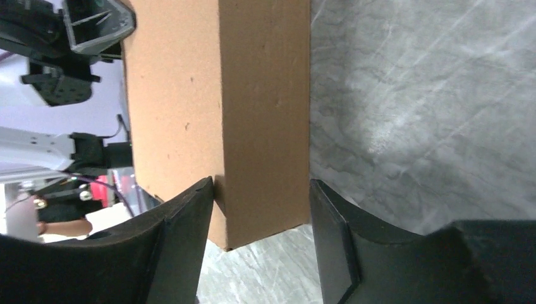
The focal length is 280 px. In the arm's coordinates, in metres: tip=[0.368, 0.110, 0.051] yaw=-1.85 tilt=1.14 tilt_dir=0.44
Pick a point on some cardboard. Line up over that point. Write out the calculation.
Cardboard: pixel (217, 54)
Where the gripper would land: (262, 185)
Offset right in the image ≈ -0.006 m
Offset up in the image ≈ 0.067 m
Image right, in the arm's axes = (cos(yaw), sin(yaw)) = (cos(-1.85), sin(-1.85)) = (-0.276, -0.961)
Image up, in the arm's axes = (-sin(yaw), cos(yaw)) = (0.961, -0.276)
Move = offset right × image right + offset up × image up = -0.006 × (-0.276, -0.961) + 0.067 × (0.961, -0.276) = (0.066, -0.013) m
Target = tip + move = (0.368, 0.110) + (0.066, -0.013) = (0.434, 0.097) m
Length of the move = √(0.066² + (-0.013)²) = 0.067 m
Already lined up (within 0.02 m)? 0.067 ≥ 0.02, so no
